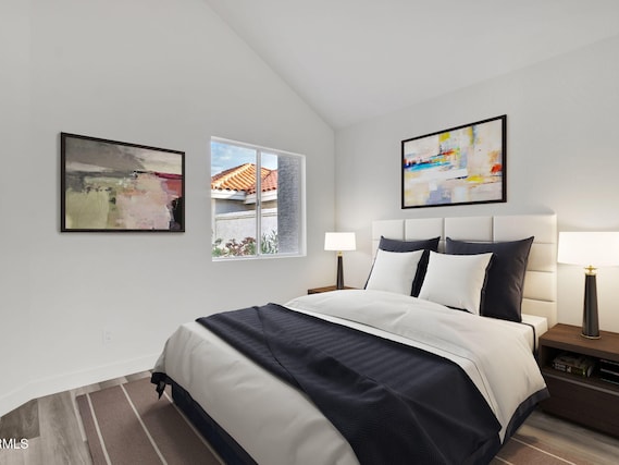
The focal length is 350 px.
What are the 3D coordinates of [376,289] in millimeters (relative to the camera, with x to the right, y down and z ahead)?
(571, 482, 3001)

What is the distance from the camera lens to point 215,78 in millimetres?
3331

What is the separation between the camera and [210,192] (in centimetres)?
330

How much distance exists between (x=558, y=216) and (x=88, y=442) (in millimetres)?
3411

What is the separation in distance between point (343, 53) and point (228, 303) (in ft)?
8.61

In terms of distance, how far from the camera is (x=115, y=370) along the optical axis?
273 cm

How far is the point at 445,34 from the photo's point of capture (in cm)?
279

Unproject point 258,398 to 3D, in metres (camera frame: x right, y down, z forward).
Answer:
(-0.21, 0.68, 1.43)

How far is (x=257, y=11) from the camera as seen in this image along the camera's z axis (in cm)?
317

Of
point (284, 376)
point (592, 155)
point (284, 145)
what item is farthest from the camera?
point (284, 145)

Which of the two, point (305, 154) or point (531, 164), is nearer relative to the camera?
point (531, 164)

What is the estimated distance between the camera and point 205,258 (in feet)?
10.7

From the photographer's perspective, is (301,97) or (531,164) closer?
(531,164)

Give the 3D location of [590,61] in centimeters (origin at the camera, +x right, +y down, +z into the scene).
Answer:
(198, -121, 254)

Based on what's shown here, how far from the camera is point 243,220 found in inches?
146

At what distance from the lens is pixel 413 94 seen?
346cm

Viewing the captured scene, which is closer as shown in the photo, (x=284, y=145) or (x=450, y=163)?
(x=450, y=163)

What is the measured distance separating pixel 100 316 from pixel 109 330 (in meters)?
0.14

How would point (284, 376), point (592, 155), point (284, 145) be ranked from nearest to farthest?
point (284, 376) → point (592, 155) → point (284, 145)

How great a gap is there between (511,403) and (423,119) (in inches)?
104

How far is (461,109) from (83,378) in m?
3.84

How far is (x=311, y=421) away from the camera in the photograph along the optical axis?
121cm

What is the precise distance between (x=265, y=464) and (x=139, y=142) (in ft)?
8.45
